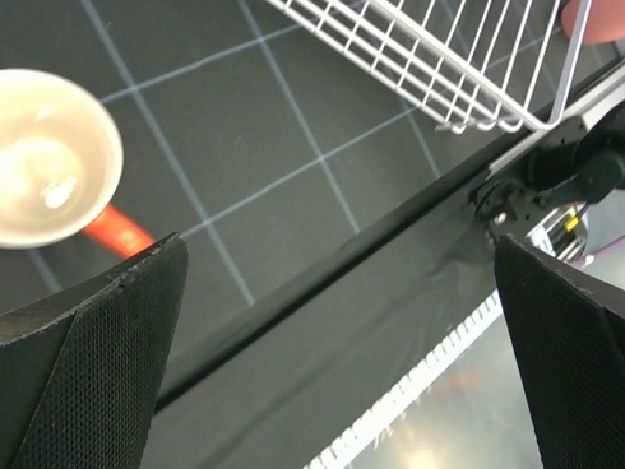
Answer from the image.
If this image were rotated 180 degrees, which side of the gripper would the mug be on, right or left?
right

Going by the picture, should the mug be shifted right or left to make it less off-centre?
right

